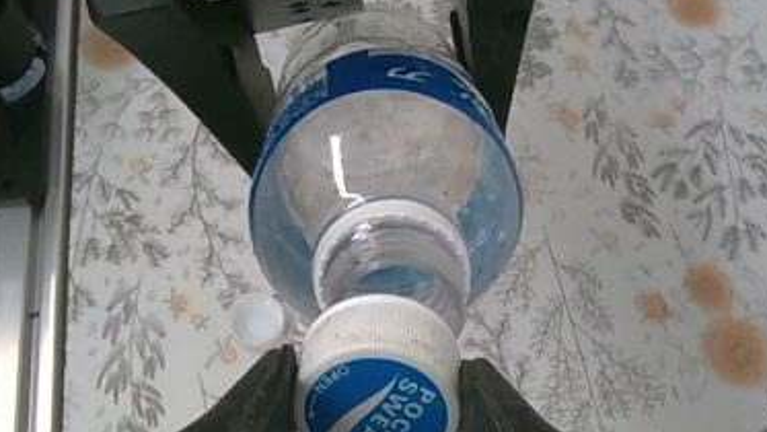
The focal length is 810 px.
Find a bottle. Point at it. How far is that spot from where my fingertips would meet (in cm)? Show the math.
Where the fingertips would meet: pixel (379, 374), depth ≈ 14.9 cm
Bottle: pixel (387, 192), depth ≈ 16.9 cm
Forward = object depth - fingertip depth = 16.9 - 14.9 = 2.0 cm
Right of the fingertips ≈ 0.2 cm
Down from the fingertips ≈ -3.5 cm
Total distance = √(forward² + right² + down²) = √(2.0² + 0.2² + (-3.5)²) = 4.0 cm
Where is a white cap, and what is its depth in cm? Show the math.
Pixel: (377, 371)
Edges: (297, 385), (457, 385)
Span in pixels = 457 - 297 = 160 px
True span ≈ 2.6 cm
Distance = focal length × true span / span in pixels = 810 × 2.6 / 160 = 13.2 cm
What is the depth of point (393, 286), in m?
0.15
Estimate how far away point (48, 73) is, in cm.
51.3
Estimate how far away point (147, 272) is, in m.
0.47
